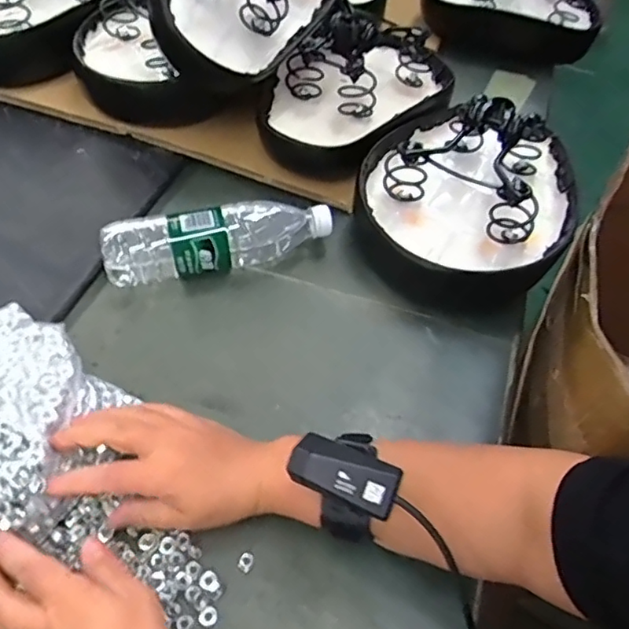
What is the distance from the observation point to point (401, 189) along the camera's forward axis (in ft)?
1.947

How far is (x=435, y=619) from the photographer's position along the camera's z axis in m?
0.421

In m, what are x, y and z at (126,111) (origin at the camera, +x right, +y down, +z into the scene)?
(-0.223, -0.241, 0.679)

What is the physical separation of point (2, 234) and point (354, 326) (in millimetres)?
380

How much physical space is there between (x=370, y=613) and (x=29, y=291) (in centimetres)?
41.9

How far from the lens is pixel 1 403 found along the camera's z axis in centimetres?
43.9

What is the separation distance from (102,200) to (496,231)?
1.377 feet

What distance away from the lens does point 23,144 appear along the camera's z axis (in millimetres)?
692

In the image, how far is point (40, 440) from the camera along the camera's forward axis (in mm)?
421

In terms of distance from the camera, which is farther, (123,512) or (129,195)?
(129,195)

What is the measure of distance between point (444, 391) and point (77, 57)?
566mm

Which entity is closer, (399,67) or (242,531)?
(242,531)

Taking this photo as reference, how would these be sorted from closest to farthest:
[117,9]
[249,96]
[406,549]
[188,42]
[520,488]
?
1. [520,488]
2. [406,549]
3. [188,42]
4. [249,96]
5. [117,9]

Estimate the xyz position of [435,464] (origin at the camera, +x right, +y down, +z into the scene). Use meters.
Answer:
(0.079, 0.098, 0.384)

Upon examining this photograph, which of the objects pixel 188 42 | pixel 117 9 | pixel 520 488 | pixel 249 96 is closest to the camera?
pixel 520 488

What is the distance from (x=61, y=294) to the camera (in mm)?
567

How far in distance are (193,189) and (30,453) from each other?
1.192 ft

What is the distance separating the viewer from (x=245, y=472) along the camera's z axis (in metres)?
0.426

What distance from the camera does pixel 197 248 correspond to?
21.89 inches

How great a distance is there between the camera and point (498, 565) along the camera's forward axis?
0.374 m

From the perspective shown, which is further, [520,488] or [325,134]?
[325,134]

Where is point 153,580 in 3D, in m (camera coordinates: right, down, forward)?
(-0.112, 0.186, 0.420)

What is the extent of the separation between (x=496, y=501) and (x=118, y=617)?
0.240m
